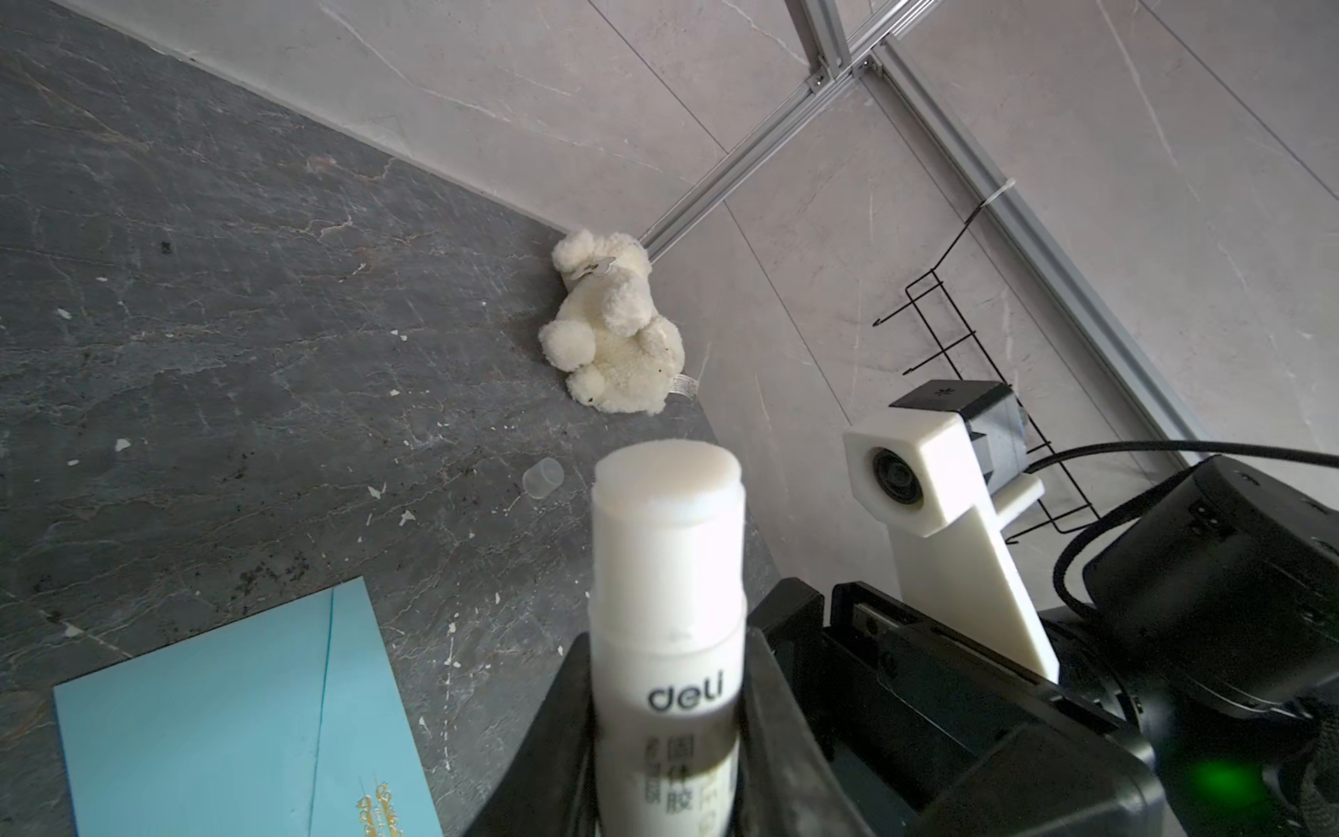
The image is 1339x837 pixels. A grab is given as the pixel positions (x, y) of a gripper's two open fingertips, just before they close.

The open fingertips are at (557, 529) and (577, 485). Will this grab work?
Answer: No

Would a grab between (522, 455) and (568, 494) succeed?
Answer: Yes

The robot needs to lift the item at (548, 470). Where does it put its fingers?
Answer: [[524, 465], [561, 497]]

